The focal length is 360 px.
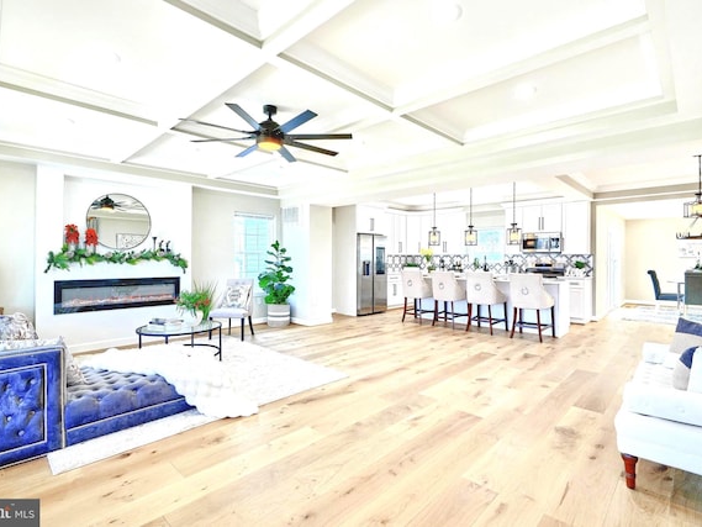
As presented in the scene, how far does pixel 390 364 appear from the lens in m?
4.39

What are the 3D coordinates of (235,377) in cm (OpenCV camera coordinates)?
(-123, 120, 385)

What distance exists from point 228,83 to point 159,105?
3.76ft

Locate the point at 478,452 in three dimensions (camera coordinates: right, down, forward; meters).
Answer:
(0.85, 1.26, 2.44)

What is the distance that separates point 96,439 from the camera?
255 centimetres

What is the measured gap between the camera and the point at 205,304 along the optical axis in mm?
4351

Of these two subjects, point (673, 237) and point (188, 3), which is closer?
point (188, 3)

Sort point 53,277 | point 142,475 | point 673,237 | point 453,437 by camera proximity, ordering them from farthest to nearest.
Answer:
point 673,237, point 53,277, point 453,437, point 142,475

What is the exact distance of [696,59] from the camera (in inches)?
89.2

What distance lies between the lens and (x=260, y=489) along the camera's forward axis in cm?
204

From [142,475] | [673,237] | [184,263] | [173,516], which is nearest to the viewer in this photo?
[173,516]

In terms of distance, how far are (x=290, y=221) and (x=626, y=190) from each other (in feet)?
21.6

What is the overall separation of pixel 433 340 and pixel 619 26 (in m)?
4.34

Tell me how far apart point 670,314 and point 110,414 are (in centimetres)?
1058

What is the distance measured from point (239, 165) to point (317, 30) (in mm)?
3354

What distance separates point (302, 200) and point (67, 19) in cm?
473

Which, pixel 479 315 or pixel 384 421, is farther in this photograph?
pixel 479 315

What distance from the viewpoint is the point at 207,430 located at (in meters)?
2.76

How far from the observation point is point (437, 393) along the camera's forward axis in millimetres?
3473

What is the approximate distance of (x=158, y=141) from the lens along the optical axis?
4472 millimetres

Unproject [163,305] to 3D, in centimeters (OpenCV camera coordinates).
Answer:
(-299, 67, 579)

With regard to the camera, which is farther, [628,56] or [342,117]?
[342,117]

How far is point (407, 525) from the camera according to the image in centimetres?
176
